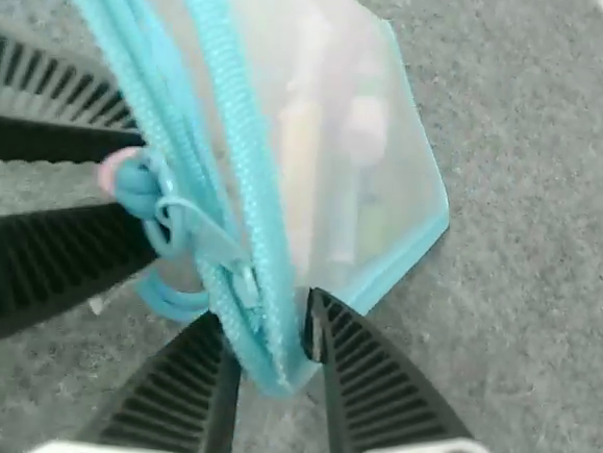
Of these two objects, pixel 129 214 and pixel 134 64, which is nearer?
pixel 134 64

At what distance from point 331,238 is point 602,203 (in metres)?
0.196

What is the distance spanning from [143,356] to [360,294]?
103 mm

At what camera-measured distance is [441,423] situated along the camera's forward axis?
0.083 metres

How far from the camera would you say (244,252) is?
0.370 ft

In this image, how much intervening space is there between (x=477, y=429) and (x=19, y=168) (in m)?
0.258

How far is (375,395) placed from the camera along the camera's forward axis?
0.092 metres

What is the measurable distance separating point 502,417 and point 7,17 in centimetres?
32.9

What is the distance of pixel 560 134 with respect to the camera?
305mm

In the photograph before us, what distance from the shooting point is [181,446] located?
80 mm

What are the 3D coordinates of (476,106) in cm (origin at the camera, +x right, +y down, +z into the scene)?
(11.1, -7.6, 29.5)

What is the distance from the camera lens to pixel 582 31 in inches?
13.26

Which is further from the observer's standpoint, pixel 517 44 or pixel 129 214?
pixel 517 44

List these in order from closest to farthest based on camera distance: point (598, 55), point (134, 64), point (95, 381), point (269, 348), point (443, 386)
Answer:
point (134, 64) → point (269, 348) → point (95, 381) → point (443, 386) → point (598, 55)

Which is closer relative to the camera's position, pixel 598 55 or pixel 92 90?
pixel 92 90

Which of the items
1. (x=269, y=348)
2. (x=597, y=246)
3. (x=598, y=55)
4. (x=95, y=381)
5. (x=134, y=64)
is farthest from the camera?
(x=598, y=55)

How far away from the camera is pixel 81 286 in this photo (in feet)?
0.360

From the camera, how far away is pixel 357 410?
0.088 metres

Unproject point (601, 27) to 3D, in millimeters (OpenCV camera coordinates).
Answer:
(222, -147, 342)

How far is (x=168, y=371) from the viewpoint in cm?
9.7

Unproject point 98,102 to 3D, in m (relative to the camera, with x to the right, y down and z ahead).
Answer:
(-0.054, -0.033, 0.128)

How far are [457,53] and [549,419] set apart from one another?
225 mm

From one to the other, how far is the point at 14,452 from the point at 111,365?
4.9 centimetres
